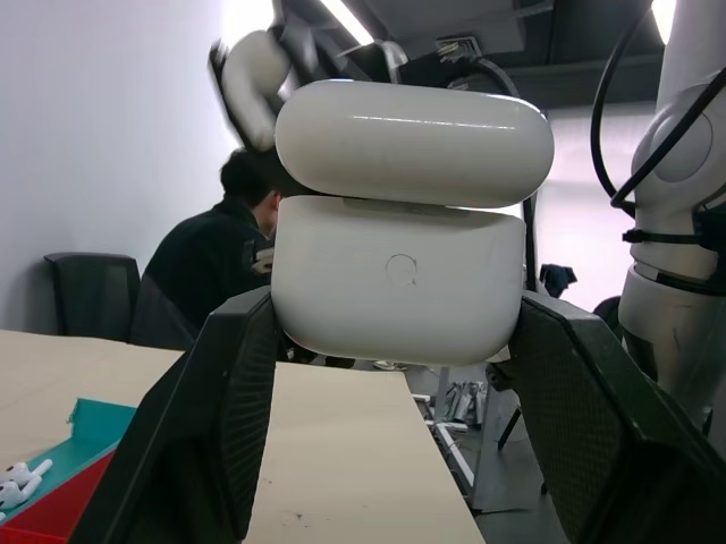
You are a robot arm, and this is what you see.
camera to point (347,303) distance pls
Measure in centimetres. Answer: Close to 8.7 centimetres.
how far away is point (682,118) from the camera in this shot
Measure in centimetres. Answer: Roughly 24.4 centimetres.
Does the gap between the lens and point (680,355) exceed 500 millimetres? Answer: No
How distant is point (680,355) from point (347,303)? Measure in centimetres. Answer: 27.6 centimetres
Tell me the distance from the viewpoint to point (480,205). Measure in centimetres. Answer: 8.5 centimetres.
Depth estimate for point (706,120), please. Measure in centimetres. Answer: Point (706,120) sits about 23.7 centimetres away.
